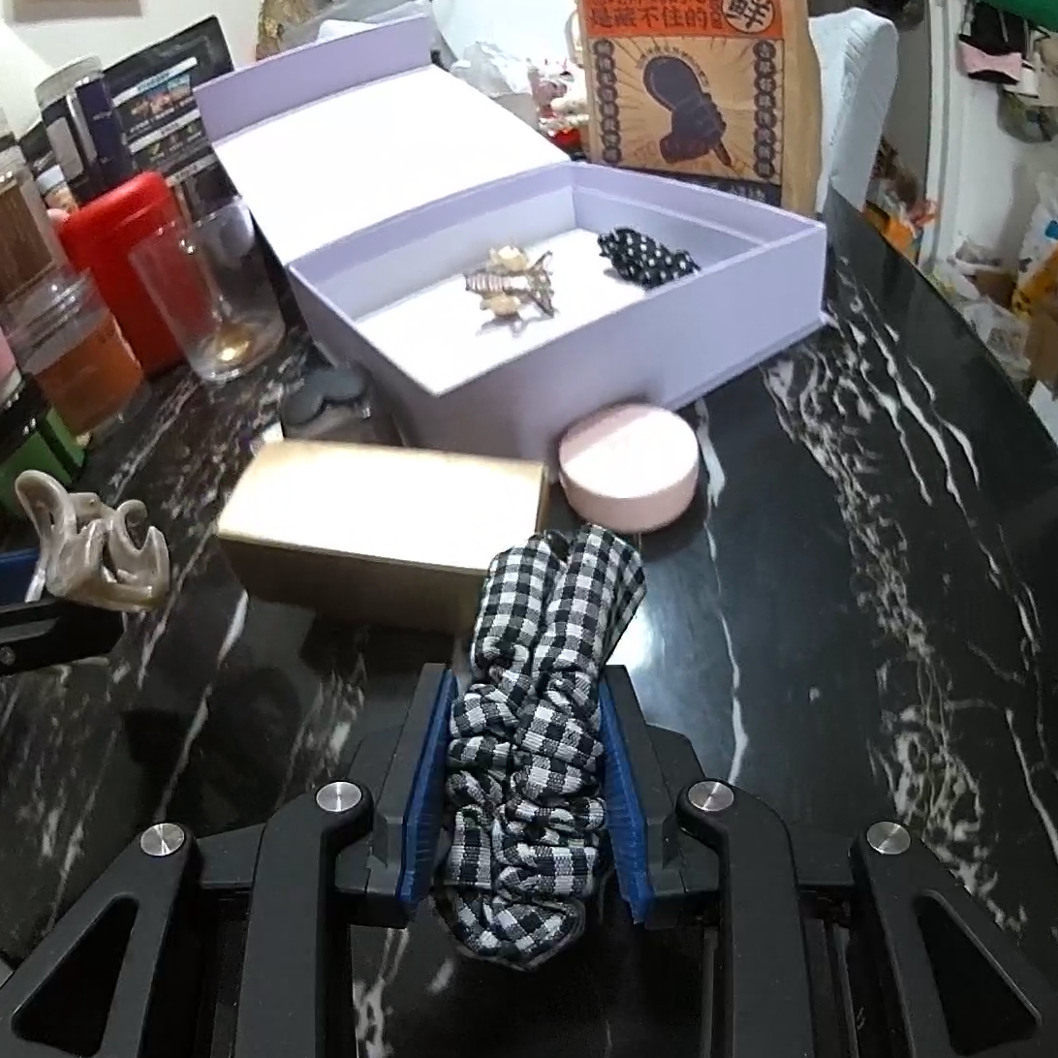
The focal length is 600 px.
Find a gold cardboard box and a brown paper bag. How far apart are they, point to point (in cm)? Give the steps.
Gold cardboard box: pixel (367, 533), depth ≈ 16.8 cm
Brown paper bag: pixel (700, 61), depth ≈ 28.7 cm
Difference in the image plane ≈ 34.0 cm
Depth difference = 28.7 − 16.8 = 11.9 cm
Straight-line distance = √(difference in the image plane² + depth difference²) = √(34.0² + 11.9²) = 36.0 cm
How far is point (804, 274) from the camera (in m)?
0.252
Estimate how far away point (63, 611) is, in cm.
12.5
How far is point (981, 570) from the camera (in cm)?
16.7
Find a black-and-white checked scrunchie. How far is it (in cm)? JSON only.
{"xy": [523, 765], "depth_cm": 9.7}
